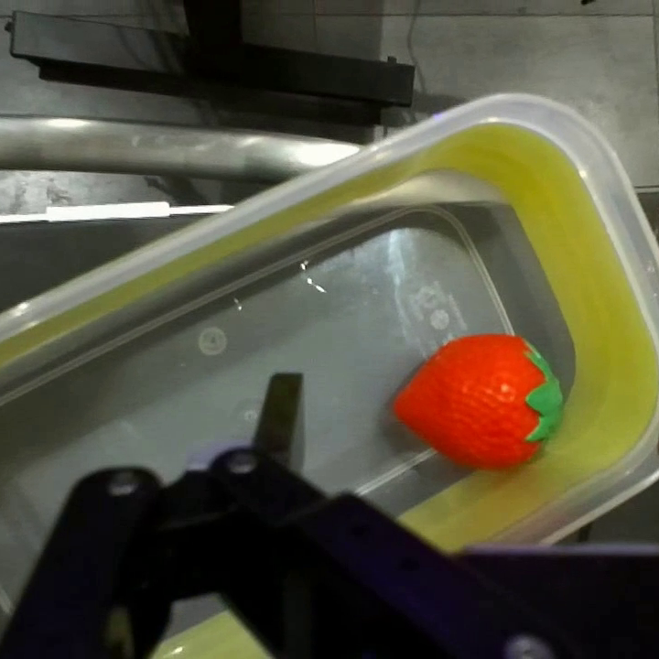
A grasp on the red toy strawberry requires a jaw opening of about 4.2 centimeters.
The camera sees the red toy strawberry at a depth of 19.7 centimeters.
